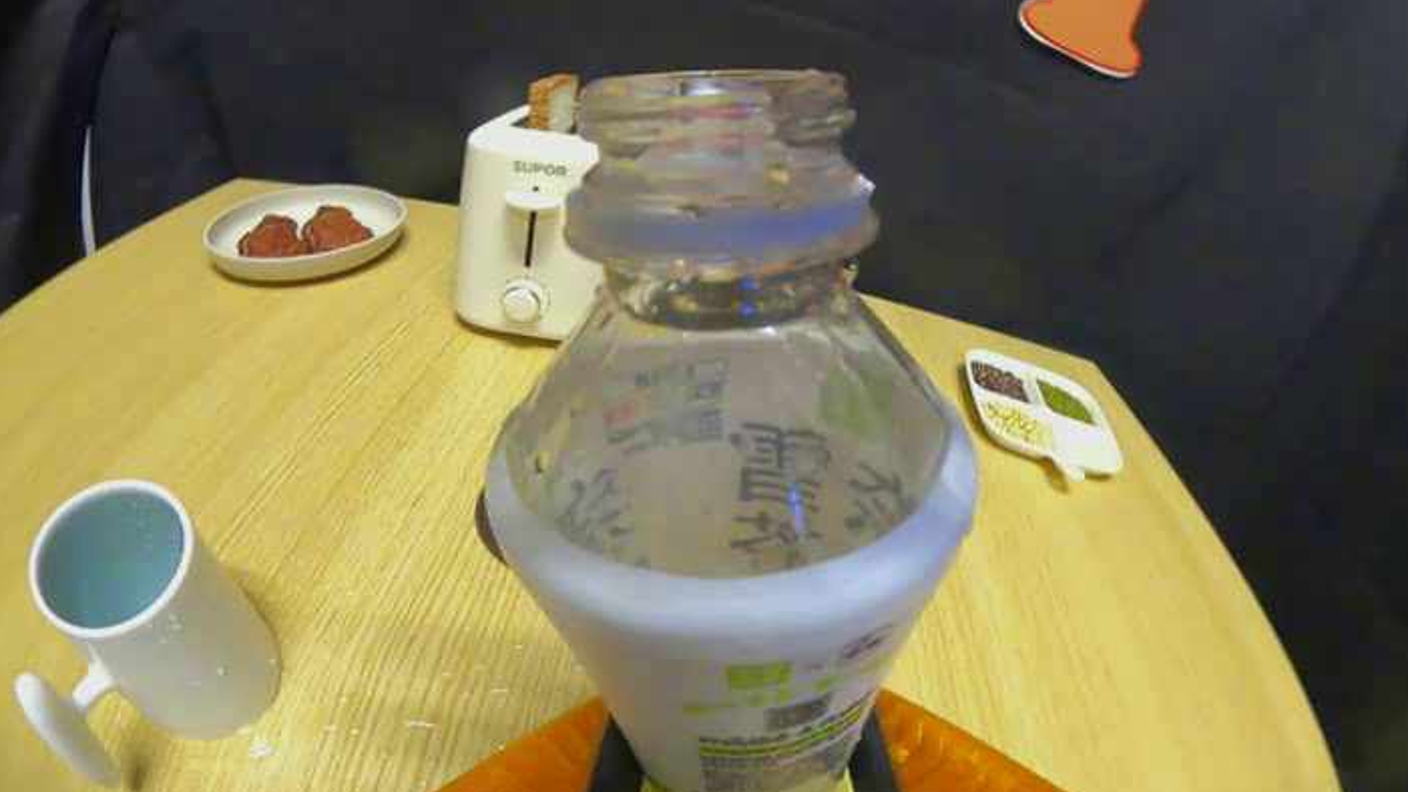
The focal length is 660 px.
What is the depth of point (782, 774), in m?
0.10
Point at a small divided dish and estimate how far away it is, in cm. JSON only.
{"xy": [1049, 413], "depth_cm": 53.3}
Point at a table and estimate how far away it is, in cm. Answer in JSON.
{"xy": [372, 405], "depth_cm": 36.1}
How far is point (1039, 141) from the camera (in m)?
0.57
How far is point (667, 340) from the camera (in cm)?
6.9
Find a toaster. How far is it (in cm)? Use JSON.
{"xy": [523, 230], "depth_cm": 38.1}
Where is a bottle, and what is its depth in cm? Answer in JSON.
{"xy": [732, 485], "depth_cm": 6.7}
